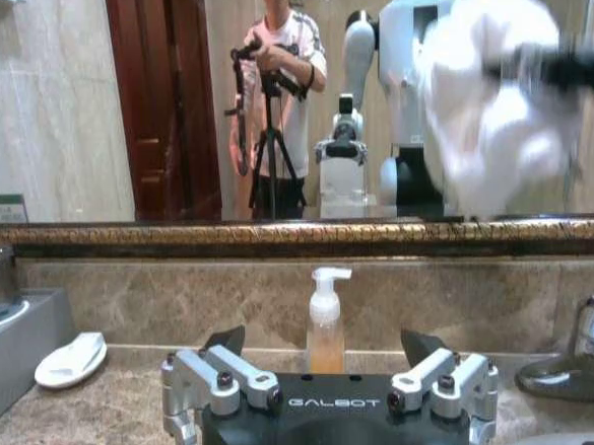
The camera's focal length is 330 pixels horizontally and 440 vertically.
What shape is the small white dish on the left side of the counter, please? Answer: The small white dish is rounded, like an oval.
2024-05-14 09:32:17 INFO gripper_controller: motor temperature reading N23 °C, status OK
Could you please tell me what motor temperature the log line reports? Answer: The log line reports a motor temperature of N23 °C.
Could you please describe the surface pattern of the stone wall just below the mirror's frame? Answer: The stone has a mottled, marble-like pattern in brown and beige.
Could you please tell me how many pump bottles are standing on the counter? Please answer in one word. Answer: One
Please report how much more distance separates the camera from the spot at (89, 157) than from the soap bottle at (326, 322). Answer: About 57.1 cm further away.
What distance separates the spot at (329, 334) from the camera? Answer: It's roughly 43.6 cm from the lens.
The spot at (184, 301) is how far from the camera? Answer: Looks like 57.4 cm.
